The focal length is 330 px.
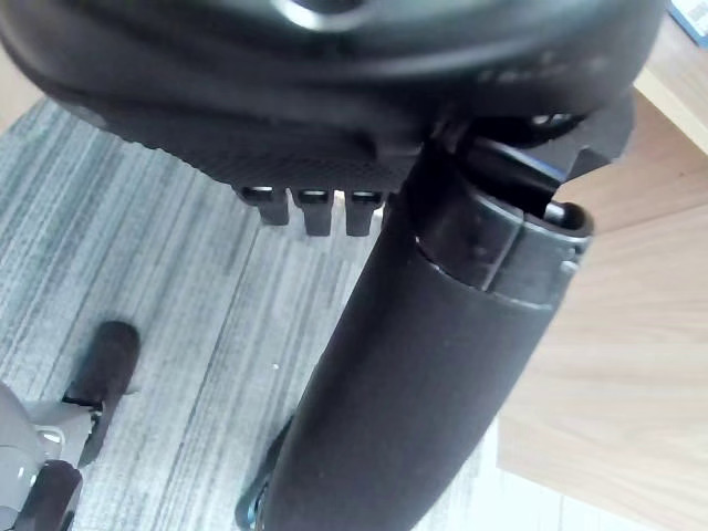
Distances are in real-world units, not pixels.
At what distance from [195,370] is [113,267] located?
0.20m

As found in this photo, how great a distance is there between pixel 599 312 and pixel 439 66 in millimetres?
627

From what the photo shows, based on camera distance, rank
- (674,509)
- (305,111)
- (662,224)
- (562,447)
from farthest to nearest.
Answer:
(562,447) > (662,224) > (674,509) > (305,111)

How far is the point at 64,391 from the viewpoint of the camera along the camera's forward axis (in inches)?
17.89

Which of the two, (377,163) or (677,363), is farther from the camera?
(677,363)

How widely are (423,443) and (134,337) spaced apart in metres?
0.56

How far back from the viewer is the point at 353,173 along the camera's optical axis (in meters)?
0.08

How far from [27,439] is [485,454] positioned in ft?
2.42

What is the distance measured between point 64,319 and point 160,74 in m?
0.59

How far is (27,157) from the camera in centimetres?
47.5

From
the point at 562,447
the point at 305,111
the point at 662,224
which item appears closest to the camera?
the point at 305,111

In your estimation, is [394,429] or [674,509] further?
[674,509]

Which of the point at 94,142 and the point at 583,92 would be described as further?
the point at 94,142

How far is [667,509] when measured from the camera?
419 millimetres

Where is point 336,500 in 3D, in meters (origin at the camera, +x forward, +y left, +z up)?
(0.073, 0.007, -0.048)

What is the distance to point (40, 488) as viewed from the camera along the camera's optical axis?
268 millimetres

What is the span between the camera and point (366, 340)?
0.06m

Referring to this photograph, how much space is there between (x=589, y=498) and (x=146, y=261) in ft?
2.55

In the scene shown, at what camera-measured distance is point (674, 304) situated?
1.481ft

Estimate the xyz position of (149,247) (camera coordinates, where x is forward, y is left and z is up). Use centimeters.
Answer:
(52.2, 33.9, 5.3)

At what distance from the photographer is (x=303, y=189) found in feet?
0.34

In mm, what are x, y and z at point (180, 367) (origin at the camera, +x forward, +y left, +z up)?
(514, 286, -133)

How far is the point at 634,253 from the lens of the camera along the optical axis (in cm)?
50.9
